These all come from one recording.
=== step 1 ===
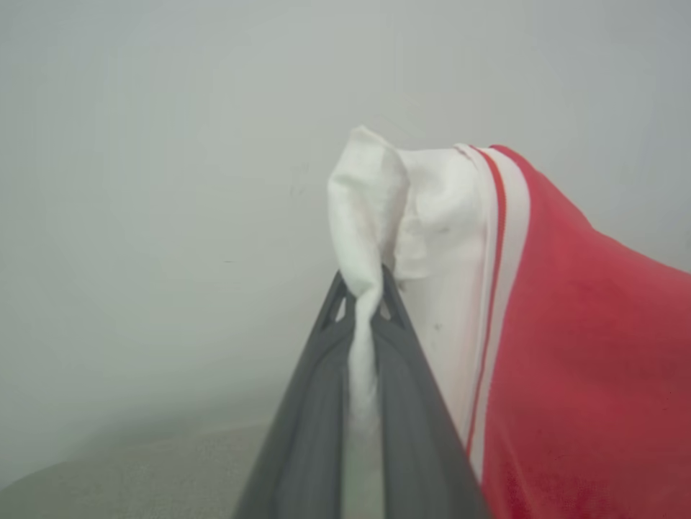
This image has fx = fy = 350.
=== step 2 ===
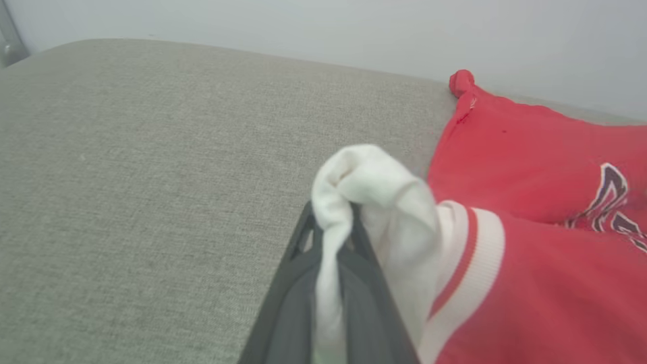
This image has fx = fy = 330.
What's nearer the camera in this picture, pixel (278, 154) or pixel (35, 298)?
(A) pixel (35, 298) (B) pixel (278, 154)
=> (A) pixel (35, 298)
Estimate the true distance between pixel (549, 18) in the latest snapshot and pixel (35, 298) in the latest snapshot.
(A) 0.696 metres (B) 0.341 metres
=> (A) 0.696 metres
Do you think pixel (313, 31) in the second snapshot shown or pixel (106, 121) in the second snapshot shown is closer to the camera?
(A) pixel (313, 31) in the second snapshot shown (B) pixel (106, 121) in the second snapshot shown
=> (B) pixel (106, 121) in the second snapshot shown
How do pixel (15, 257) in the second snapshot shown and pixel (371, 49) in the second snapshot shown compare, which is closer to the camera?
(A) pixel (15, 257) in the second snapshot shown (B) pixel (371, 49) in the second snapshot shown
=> (A) pixel (15, 257) in the second snapshot shown
